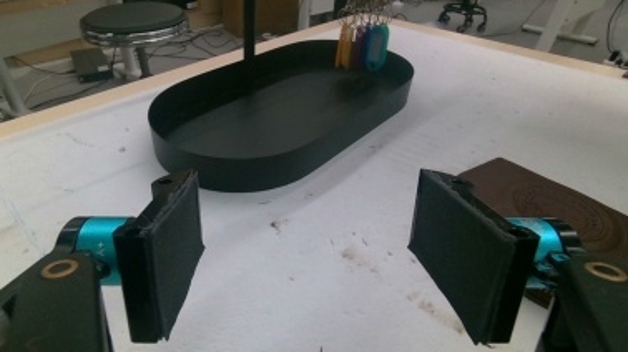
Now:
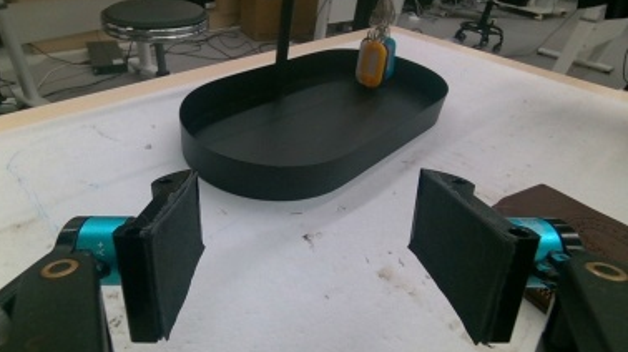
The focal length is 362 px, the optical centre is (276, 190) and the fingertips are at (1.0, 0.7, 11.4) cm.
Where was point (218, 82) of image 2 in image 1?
[188, 81]
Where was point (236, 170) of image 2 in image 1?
[206, 165]
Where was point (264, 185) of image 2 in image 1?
[234, 178]
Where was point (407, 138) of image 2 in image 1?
[376, 123]
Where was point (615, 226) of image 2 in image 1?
[565, 192]
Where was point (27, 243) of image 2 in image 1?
[5, 249]
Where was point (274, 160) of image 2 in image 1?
[245, 153]
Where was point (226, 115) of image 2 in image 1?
[198, 113]
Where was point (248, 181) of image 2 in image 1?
[218, 175]
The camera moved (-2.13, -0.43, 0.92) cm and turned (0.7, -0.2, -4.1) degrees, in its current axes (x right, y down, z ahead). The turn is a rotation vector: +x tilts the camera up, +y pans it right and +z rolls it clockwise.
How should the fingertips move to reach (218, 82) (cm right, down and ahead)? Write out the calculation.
In image 1: (188, 81)
Lens distortion: small
Without the rotation = (188, 81) rotated by (-0.7, 0.2, 4.1) degrees = (197, 80)
Parallax in x = 197 - 218 = -21 px
Pixels from centre = 197 - 276 = -79 px
Depth = (focal length · move right - pixels from centre · move ahead) / parallax = (362 · (-2.13) - (-79) · 0.92) / (-21) = (-771.06 - (-72.68)) / (-21) = -698.38 / (-21) = 33.3 cm
Right of the camera = (x - centre x) · depth / focal length = (218 - 276) · 33.3 / 362 = -5.3 cm
Down from the camera = (y - centre y) · depth / focal length = (82 - 190) · 33.3 / 362 = -9.9 cm
Offset = (right, down, depth) - fingertips = (-5.3, -9.9, 33.3) - (1.0, 0.7, 11.4) = (-6.3, -10.6, 21.9) cm
Would closing now pinch that exact spot? no
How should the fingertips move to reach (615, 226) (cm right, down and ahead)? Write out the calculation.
In image 1: (565, 192)
Lens distortion: small
Without the rotation = (565, 192) rotated by (-0.7, 0.2, 4.1) degrees = (566, 217)
Parallax in x = 566 - 615 = -49 px
Pixels from centre = 566 - 276 = 290 px
Depth = (focal length · move right - pixels from centre · move ahead) / parallax = (362 · (-2.13) - 290 · 0.92) / (-49) = (-771.06 - 266.8) / (-49) = -1037.86 / (-49) = 21.2 cm
Right of the camera ≈ 20.1 cm
Down from the camera ≈ 2.1 cm
Offset = (right, down, depth) - fingertips = (20.1, 2.1, 21.2) - (1.0, 0.7, 11.4) = (19.1, 1.4, 9.8) cm
Would closing now pinch that exact spot? no
